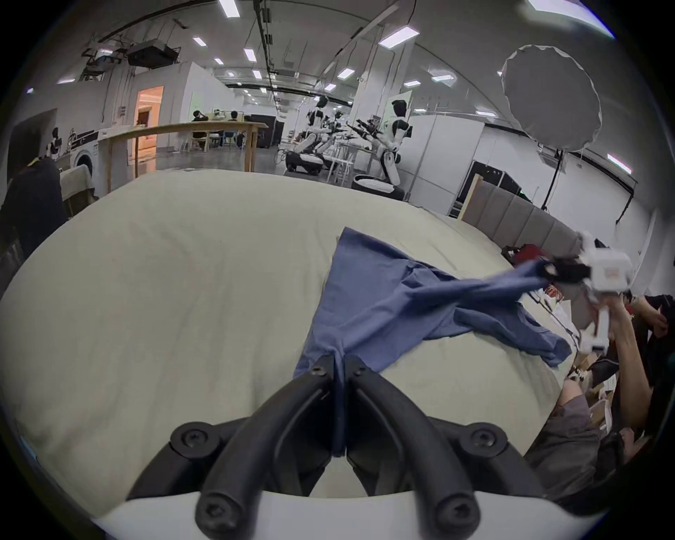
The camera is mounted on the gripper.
1. Please report the distance between the lens and the spot at pixel (x=494, y=242). Report lengths in m.
0.988
2. Looking at this photo, is the spot at pixel (x=383, y=162) farther from the camera than the spot at pixel (x=270, y=320)?
yes
3. Which has the lower depth value, the spot at pixel (x=222, y=277) or the spot at pixel (x=387, y=172)?
spot at pixel (x=222, y=277)
